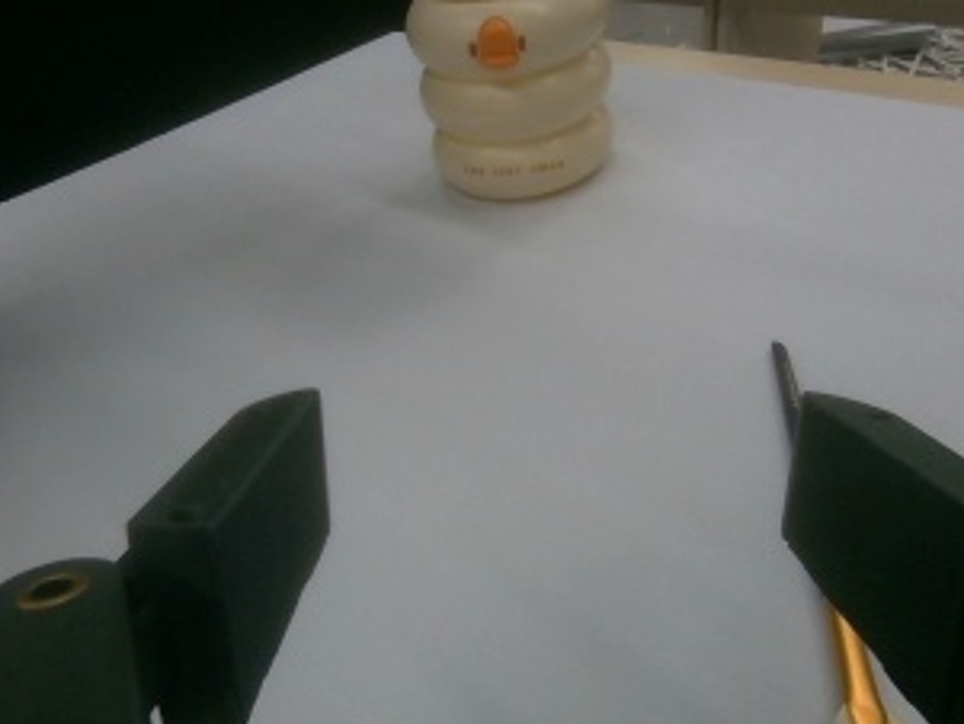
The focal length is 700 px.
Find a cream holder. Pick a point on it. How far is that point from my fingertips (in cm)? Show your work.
Where the fingertips would meet: at (546, 424), depth: about 11.2 cm
Cream holder: at (510, 52), depth: about 32.0 cm
Forward = object depth - fingertip depth = 32.0 - 11.2 = 20.8 cm
Right of the fingertips: about 0.0 cm
Down from the fingertips: about -15.9 cm
Distance = sqrt(forward^2 + right^2 + down^2) = sqrt(20.8^2 + 0.0^2 + (-15.9)^2) = 26.2 cm
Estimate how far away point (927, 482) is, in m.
0.076
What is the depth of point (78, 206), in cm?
46.3
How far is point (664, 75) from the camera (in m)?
0.481
